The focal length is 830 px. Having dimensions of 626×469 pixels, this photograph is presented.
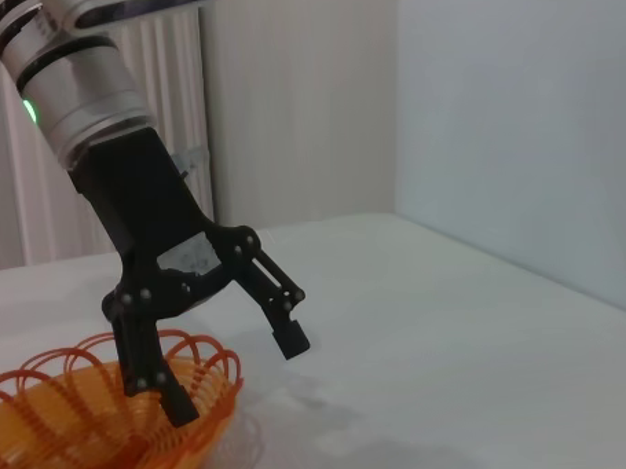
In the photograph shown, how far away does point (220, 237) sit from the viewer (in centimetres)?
38.2

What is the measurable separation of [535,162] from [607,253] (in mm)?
100

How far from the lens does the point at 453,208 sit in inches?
30.96

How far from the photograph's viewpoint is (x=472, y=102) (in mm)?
735

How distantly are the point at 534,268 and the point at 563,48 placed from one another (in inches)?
7.10

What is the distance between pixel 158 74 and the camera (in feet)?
4.900

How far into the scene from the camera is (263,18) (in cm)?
125.9

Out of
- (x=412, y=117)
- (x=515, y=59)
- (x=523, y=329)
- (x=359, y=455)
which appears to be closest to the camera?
(x=359, y=455)

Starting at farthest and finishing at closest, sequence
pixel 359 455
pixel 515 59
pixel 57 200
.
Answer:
pixel 57 200 > pixel 515 59 > pixel 359 455

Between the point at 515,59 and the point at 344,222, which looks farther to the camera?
the point at 344,222

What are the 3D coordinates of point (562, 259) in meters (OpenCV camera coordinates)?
(0.197, 0.020, 0.655)

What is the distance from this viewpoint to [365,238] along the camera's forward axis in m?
0.812

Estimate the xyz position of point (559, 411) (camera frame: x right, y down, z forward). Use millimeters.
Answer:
(137, 99, 463)

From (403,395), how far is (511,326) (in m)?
0.130

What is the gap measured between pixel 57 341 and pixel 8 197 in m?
0.992

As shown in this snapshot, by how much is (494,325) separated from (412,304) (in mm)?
71

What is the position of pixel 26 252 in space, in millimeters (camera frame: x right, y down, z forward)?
(-500, 32, 1477)

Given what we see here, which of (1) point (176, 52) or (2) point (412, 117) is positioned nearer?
(2) point (412, 117)

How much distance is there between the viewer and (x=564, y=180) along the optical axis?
640mm

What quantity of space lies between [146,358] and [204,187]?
4.119 ft

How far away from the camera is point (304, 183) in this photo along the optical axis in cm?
120.8

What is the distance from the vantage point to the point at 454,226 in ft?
2.593
